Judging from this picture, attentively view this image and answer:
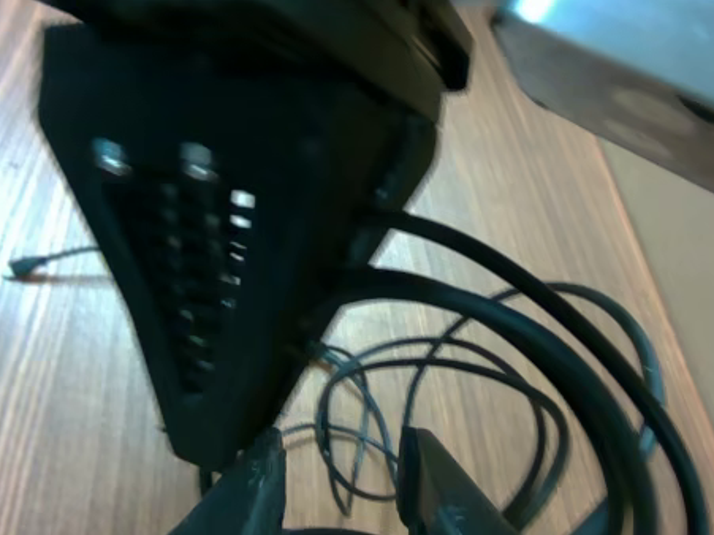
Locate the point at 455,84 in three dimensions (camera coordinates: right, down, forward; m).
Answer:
(0.025, -0.047, 0.132)

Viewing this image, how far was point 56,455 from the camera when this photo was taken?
290 millimetres

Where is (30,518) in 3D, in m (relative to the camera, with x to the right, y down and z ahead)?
(-0.176, 0.136, 0.273)

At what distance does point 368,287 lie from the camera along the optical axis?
0.331 feet

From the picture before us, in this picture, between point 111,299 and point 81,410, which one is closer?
point 81,410

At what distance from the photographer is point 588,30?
5.4 centimetres

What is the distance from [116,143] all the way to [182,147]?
1.5cm

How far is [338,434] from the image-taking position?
342 mm

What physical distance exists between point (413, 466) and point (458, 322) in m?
0.326

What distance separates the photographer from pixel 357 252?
0.329 ft

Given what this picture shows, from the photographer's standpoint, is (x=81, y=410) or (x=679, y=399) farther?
(x=679, y=399)

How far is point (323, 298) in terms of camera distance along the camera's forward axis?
0.099 m

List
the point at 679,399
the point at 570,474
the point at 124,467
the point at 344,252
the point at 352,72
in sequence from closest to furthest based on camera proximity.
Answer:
the point at 352,72 → the point at 344,252 → the point at 124,467 → the point at 570,474 → the point at 679,399

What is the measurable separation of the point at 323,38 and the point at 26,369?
1.068ft

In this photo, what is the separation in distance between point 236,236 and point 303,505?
0.898 ft

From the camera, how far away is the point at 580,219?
0.509 metres

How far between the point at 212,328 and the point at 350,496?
10.36 inches

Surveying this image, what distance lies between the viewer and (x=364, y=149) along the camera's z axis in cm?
8.4

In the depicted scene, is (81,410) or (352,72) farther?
(81,410)

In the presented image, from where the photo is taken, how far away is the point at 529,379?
1.328 feet

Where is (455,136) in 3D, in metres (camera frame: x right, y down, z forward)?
(0.098, -0.131, 0.516)

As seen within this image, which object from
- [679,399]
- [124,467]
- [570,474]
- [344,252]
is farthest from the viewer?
[679,399]

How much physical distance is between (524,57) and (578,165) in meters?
0.535
